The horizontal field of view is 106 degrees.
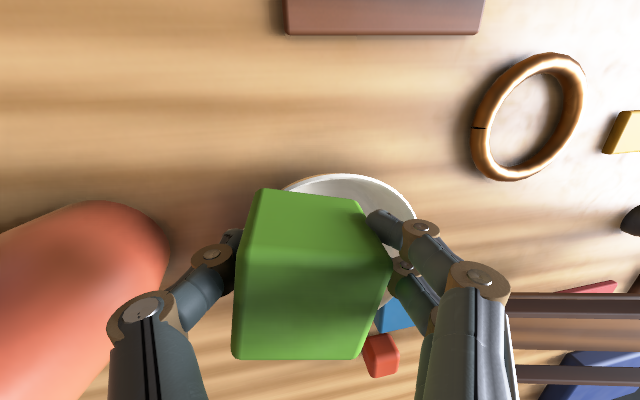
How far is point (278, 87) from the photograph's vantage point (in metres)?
0.18

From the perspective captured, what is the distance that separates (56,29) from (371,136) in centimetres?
21.7

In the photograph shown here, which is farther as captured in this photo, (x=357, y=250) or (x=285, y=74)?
(x=285, y=74)

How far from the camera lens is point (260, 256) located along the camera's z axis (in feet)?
0.25

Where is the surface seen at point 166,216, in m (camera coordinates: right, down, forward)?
(-0.128, 0.014, 0.202)

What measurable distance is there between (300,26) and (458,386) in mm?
193

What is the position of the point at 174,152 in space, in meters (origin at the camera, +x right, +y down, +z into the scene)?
(-0.110, -0.036, 0.184)

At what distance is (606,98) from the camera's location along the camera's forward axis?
0.795 ft

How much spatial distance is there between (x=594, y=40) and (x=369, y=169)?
228 mm

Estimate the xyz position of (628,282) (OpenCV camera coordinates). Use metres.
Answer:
(0.512, 0.137, 0.402)

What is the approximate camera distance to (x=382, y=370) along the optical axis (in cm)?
29.7

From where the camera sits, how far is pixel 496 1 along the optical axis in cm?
18.5

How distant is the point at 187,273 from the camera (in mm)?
88

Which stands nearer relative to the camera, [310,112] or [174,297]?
[174,297]

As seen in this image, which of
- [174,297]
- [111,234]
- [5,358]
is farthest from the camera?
[111,234]

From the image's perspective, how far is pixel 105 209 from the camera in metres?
0.18

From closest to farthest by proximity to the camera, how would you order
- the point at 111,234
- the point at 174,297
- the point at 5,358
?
the point at 174,297
the point at 5,358
the point at 111,234

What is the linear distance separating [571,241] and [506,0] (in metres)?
0.32

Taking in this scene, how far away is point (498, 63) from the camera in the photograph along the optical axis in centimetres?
20.6

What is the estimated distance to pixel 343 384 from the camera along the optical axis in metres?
0.36

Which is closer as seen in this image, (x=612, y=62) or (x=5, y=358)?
(x=5, y=358)

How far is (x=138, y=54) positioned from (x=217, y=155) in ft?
0.25

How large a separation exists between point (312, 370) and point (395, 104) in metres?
0.34
